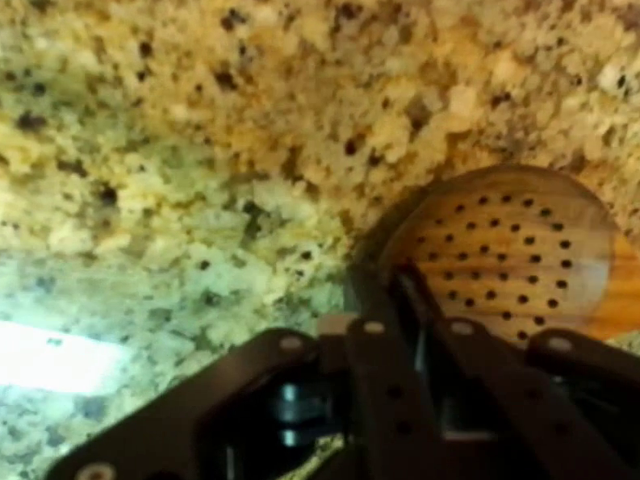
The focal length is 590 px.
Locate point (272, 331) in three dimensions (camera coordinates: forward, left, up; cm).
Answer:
(12.3, 1.0, -1.9)

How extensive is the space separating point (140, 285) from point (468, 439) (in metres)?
0.102

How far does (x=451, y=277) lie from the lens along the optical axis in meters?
0.181

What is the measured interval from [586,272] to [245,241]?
3.94 inches

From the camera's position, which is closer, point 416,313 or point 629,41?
point 416,313

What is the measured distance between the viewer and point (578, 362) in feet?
0.375

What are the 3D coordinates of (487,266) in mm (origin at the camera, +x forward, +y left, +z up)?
(179, -49, -8)

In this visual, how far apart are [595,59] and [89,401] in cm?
18.6

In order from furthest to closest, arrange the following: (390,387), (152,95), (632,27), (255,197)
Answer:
(632,27) > (255,197) > (152,95) > (390,387)

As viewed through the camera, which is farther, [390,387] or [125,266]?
[125,266]

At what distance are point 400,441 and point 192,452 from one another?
0.100 ft

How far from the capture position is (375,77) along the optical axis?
0.165 metres

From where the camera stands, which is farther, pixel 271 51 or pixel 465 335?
pixel 271 51

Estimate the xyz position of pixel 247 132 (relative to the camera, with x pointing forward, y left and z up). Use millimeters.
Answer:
(158, 19, 29)

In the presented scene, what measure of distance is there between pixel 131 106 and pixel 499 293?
0.117 metres

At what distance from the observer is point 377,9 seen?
15.8 centimetres

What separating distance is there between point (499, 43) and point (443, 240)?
0.192ft

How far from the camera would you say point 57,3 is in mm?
129

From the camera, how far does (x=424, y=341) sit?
0.435ft

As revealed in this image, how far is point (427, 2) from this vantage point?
0.532ft

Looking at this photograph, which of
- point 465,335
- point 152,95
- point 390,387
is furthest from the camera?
point 152,95

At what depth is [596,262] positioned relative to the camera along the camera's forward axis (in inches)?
7.02

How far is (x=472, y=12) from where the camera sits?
168 mm
